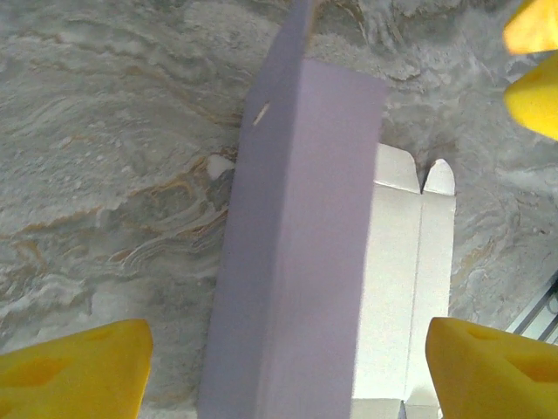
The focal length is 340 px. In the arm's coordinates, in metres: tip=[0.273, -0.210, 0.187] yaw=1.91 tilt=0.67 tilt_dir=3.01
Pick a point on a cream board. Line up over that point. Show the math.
Cream board: at (405, 292)
Going straight down, the gripper lands at: (251, 314)
Offset right in the image ≈ 0.177 m
Offset up in the image ≈ -0.010 m (measured parallel to the ground, though from here the point appears above the landing spot)
Image right, in the arm's axes = (cos(yaw), sin(yaw)) = (cos(1.91), sin(1.91)) = (-0.333, 0.943)
Image up, in the arm's axes = (-sin(yaw), cos(yaw)) = (-0.943, -0.333)
Move = offset right * image right + offset up * image up = 0.177 * (-0.333, 0.943) + (-0.010) * (-0.943, -0.333) = (-0.050, 0.170) m
New position = tip + move = (0.273, -0.210) + (-0.050, 0.170) = (0.223, -0.040) m
Distance to move = sqrt((-0.050)^2 + 0.170^2) = 0.177 m
Lined up already (within 0.02 m)? 0.177 >= 0.02, so no
